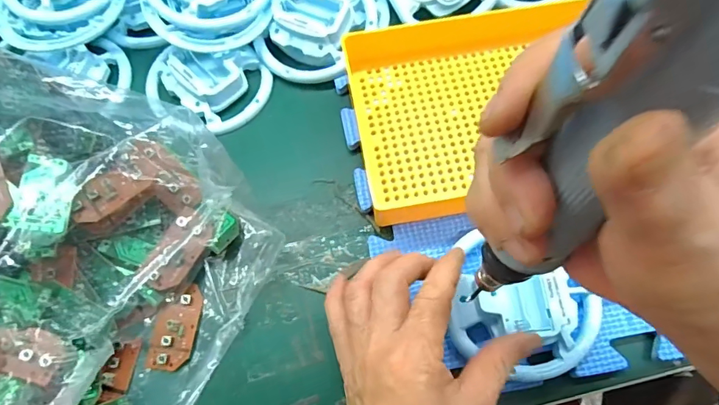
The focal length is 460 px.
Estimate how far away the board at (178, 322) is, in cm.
31.7
